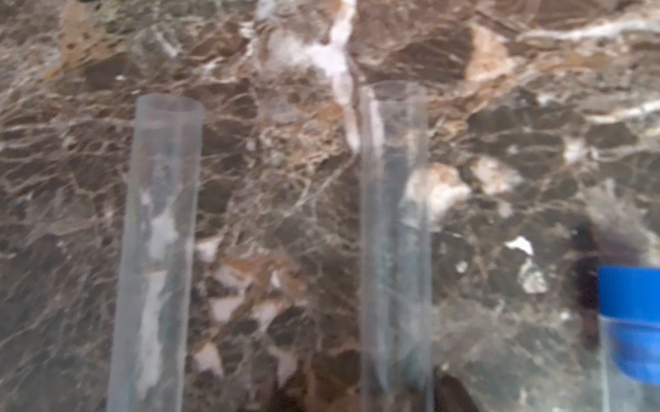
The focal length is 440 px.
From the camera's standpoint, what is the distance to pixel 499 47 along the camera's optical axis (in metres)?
0.11

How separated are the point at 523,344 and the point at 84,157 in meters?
0.11

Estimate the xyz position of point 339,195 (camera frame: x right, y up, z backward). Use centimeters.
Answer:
(0.3, 0.3, -10.8)

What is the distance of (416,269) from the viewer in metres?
0.10

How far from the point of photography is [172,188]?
109mm

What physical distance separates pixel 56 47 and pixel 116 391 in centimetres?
8.5

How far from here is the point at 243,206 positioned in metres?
0.11

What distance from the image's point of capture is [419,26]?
0.11 m

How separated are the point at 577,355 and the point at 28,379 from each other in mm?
124

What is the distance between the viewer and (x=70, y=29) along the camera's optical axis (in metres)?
0.12

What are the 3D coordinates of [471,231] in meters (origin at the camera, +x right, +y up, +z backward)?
(0.033, -0.005, -0.104)

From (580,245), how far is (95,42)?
0.434ft

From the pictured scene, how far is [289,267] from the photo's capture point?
10.8 centimetres

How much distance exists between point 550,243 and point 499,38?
49 mm

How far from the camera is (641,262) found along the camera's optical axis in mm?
100

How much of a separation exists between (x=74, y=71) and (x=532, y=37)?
0.397ft

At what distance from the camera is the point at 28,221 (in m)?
0.12

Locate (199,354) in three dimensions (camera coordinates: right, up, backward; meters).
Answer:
(-0.029, -0.031, -0.108)
